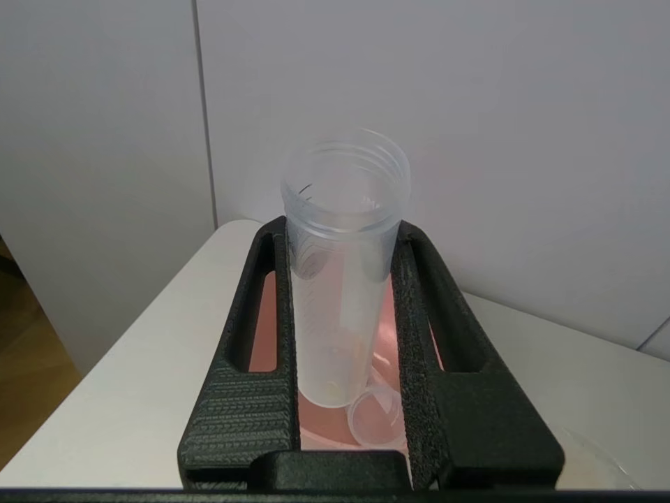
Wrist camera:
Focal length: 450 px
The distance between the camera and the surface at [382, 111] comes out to 32.7 cm.
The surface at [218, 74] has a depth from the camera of 34.4 cm.
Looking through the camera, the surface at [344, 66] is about 31.2 cm away.
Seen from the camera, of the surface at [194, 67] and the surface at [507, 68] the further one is the surface at [194, 67].
